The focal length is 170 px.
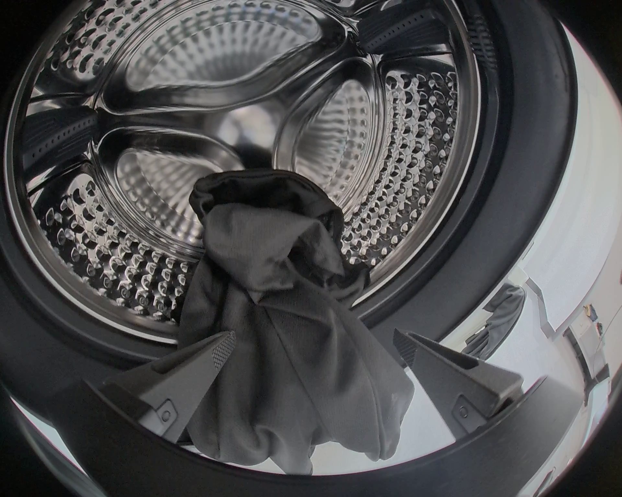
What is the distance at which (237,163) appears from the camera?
21.5 cm

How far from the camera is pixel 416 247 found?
0.145 meters

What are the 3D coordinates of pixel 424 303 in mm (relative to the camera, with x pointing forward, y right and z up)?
(127, 101, -49)

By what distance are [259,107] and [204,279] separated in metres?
0.218

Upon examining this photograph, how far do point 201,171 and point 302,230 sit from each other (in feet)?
0.684

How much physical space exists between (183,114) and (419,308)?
1.134 feet

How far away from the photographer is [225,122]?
17.5cm

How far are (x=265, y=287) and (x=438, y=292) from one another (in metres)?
0.143

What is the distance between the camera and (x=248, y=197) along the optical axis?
137mm

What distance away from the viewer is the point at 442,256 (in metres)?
0.124

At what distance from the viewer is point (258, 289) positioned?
116 millimetres

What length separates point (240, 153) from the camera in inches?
8.19

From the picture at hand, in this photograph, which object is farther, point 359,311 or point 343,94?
point 343,94

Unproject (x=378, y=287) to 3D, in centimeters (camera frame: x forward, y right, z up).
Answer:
(15.8, 6.8, -4.0)

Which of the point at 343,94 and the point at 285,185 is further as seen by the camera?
the point at 343,94

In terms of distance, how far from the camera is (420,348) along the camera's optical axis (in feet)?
0.223
